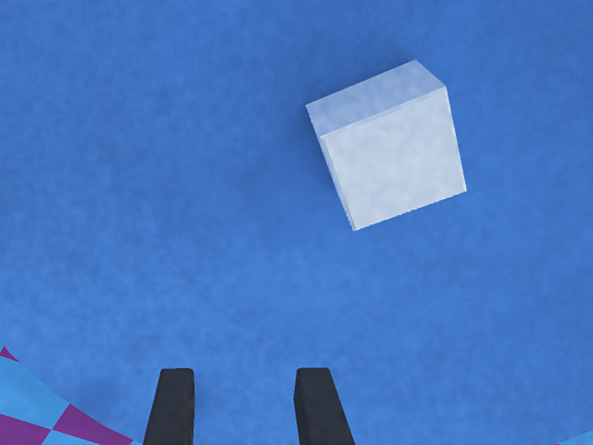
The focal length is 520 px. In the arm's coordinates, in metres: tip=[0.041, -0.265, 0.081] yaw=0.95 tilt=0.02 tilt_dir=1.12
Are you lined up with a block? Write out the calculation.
Block: at (389, 144)
Spot straight below the gripper: (236, 284)
Error right in the image ≈ 0.031 m
Error up in the image ≈ 0.054 m
Image right, in the arm's axes = (cos(yaw), sin(yaw)) = (cos(0.95), sin(0.95)) = (0.582, 0.813)
Image up, in the arm's axes = (-sin(yaw), cos(yaw)) = (-0.813, 0.582)
Move = error right · image right + error up · image up = 0.031 · (0.582, 0.813) + 0.054 · (-0.813, 0.582) = (-0.026, 0.057) m
Target = tip + move = (0.041, -0.265) + (-0.026, 0.057) = (0.015, -0.208) m
Distance to move = √((-0.026)² + 0.057²) = 0.063 m
Lined up (within 0.02 m)? 0.063 ≥ 0.02, so no
